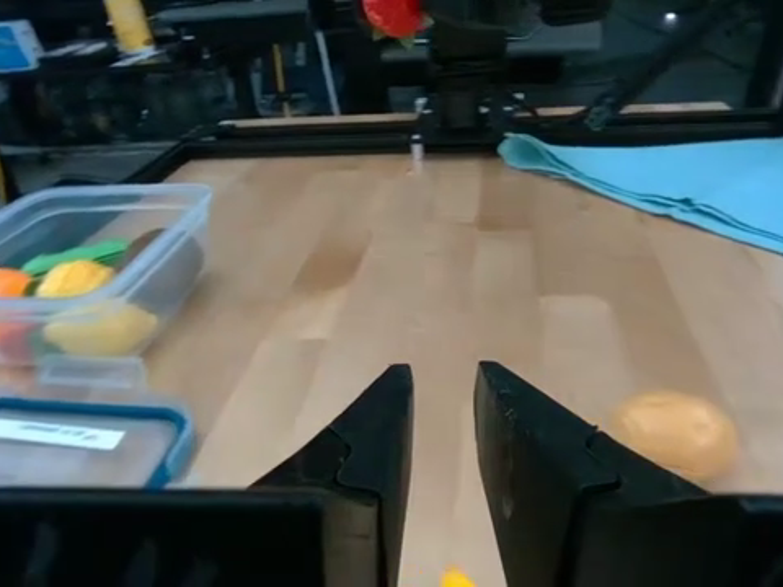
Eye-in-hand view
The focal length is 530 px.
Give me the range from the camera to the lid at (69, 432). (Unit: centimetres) 29.9
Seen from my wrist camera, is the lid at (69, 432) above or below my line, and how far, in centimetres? down: 11.9
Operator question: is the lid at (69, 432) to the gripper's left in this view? Yes.
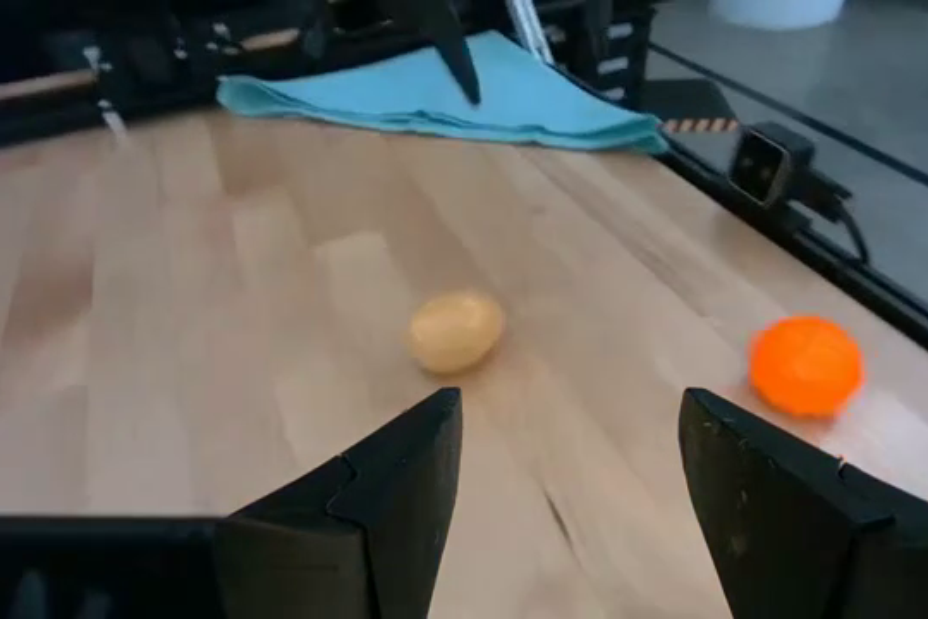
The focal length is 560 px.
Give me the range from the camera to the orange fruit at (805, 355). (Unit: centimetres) 26.4
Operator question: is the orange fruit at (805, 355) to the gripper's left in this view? No.
